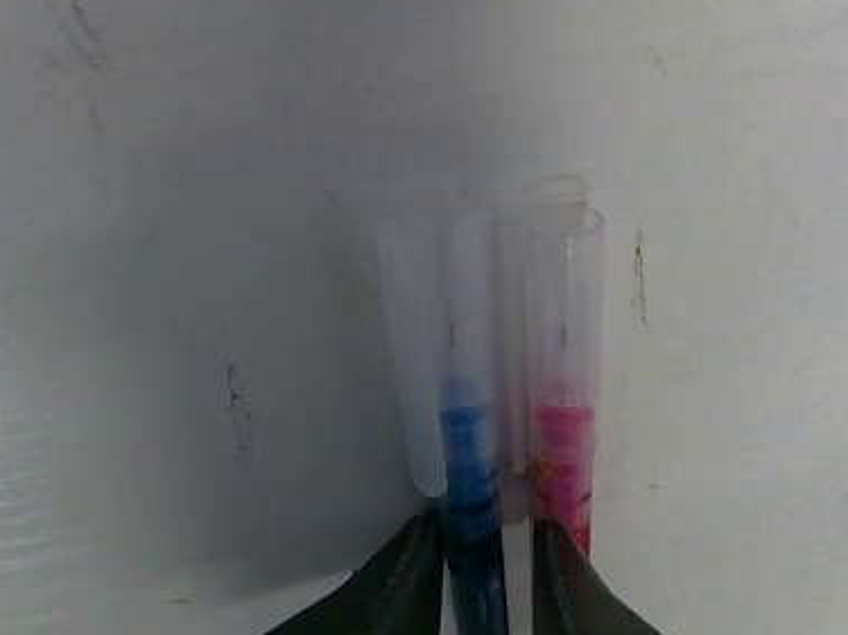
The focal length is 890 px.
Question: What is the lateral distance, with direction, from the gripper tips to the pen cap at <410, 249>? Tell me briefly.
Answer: About 9mm to the left.

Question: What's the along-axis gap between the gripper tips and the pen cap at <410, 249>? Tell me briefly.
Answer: About 16mm, forward only.

